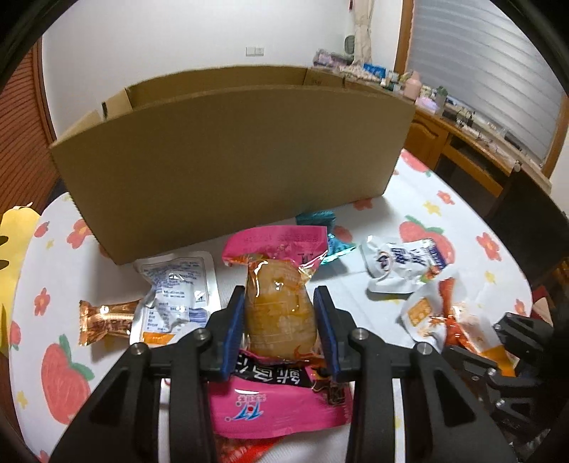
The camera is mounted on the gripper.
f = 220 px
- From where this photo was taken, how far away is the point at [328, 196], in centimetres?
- 20.9 cm
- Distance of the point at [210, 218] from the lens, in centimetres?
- 16.8 cm
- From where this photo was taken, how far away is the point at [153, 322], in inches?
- 4.7 in
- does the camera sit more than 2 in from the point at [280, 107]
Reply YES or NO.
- YES
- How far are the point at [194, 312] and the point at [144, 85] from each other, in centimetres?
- 31.6 cm
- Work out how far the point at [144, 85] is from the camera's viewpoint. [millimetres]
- 213 mm
